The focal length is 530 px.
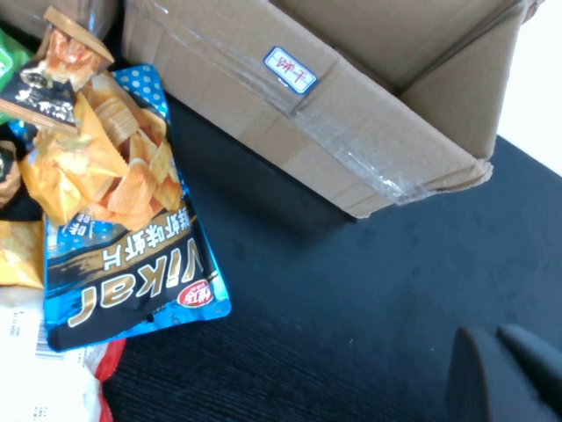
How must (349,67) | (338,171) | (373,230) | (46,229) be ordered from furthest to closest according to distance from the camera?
(373,230), (338,171), (46,229), (349,67)

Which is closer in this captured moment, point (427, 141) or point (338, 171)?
point (427, 141)

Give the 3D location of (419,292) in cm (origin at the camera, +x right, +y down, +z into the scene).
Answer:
(14.9, 7.4, 56.9)

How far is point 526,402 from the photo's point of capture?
83 mm

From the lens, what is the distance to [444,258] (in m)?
0.59

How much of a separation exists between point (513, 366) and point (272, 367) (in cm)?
40.9

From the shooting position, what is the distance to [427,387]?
54.4 centimetres

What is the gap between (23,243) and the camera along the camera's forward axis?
1.306 ft

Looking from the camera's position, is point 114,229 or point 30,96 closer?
point 30,96

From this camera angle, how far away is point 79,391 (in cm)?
37.4

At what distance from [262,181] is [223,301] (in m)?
0.13

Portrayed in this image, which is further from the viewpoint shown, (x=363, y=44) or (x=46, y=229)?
(x=363, y=44)

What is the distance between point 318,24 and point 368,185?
0.764 feet

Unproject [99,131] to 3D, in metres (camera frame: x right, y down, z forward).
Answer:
(-0.130, -0.066, 0.387)

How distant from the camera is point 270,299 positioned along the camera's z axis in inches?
19.76

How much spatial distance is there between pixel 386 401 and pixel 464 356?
1.459 ft

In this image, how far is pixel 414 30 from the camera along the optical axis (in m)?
0.54

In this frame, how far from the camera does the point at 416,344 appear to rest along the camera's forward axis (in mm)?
552

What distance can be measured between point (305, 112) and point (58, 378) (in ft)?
0.85

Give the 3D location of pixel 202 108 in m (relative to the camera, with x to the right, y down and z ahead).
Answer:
(-0.073, -0.109, 0.507)

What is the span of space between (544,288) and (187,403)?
444 mm

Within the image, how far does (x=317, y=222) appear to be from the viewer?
0.54m

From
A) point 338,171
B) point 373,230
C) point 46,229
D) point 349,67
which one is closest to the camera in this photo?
point 349,67
